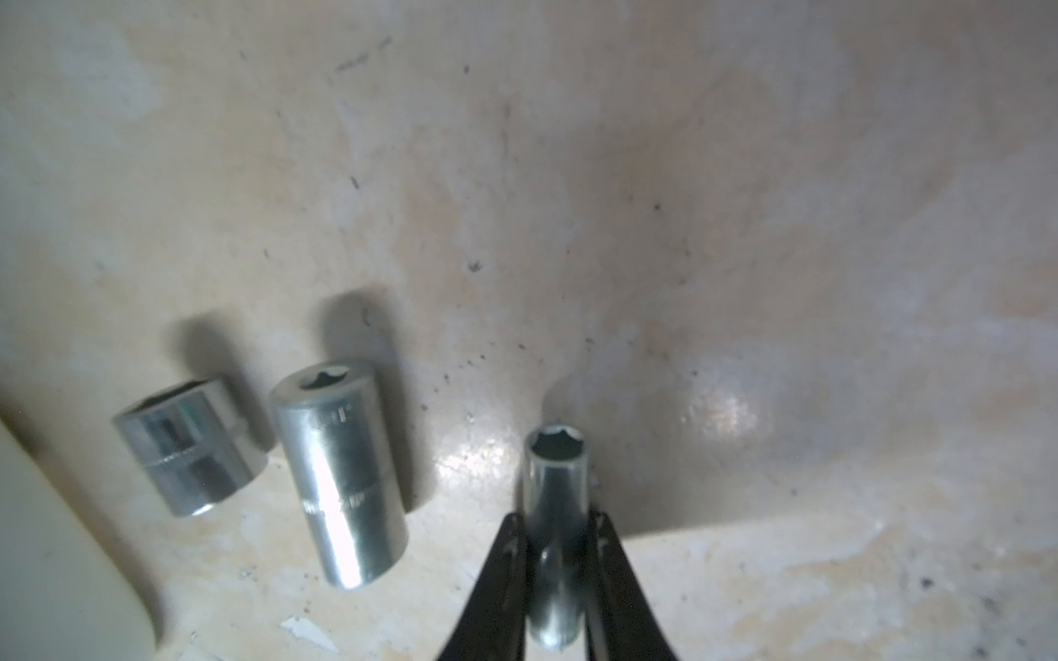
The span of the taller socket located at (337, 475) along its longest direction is 49 millimetres.
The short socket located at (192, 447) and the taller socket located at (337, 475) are 36 millimetres apart.
